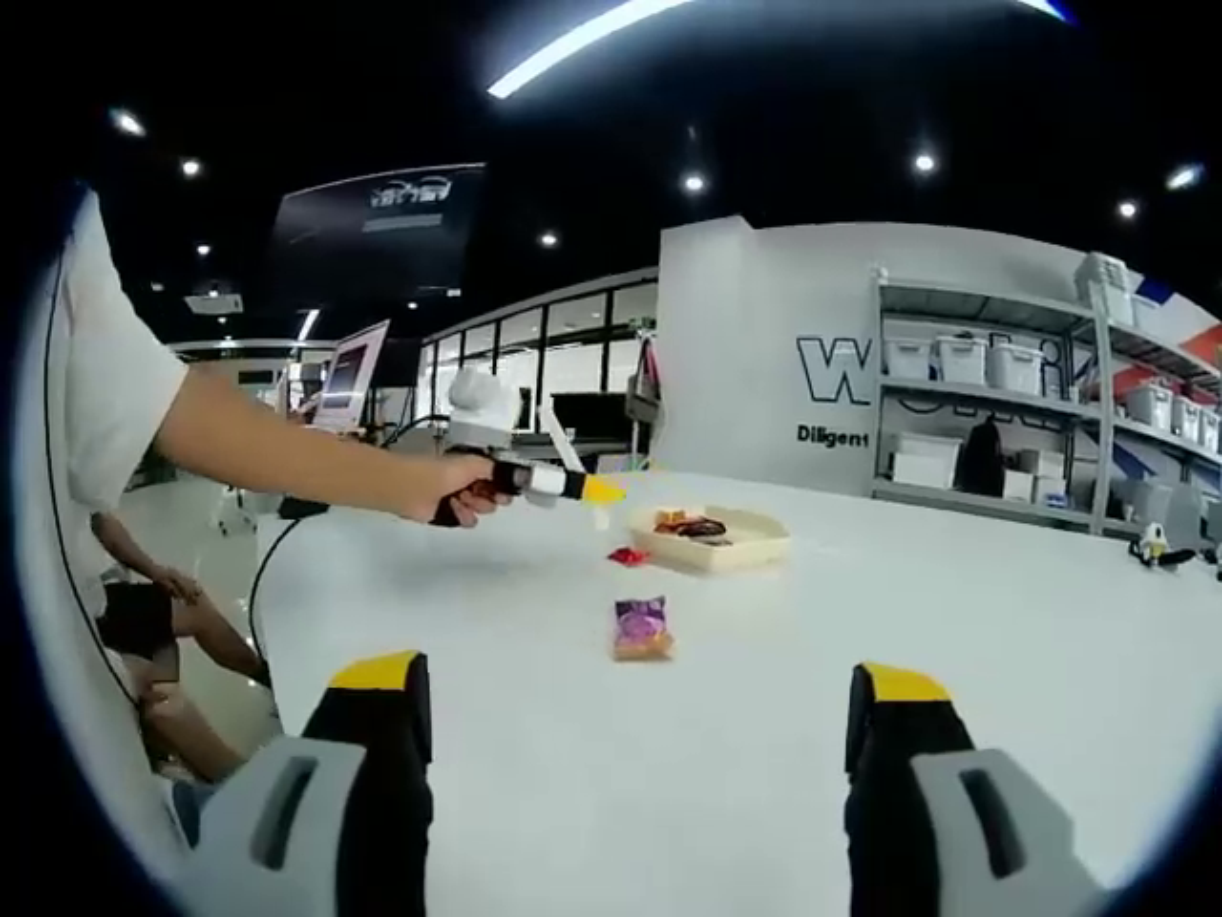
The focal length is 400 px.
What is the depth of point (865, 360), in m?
2.23
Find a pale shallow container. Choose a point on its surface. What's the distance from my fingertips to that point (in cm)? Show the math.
Where the fingertips would meet: at (666, 646), depth: about 12.8 cm
Pale shallow container: at (753, 549), depth: about 41.4 cm
Forward = object depth - fingertip depth = 41.4 - 12.8 = 28.6 cm
Right of the fingertips: about 11.8 cm
Down from the fingertips: about 1.7 cm
Total distance = sqrt(forward^2 + right^2 + down^2) = sqrt(28.6^2 + 11.8^2 + 1.7^2) = 31.0 cm
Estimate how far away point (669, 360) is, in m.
2.87
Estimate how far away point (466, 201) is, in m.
0.67
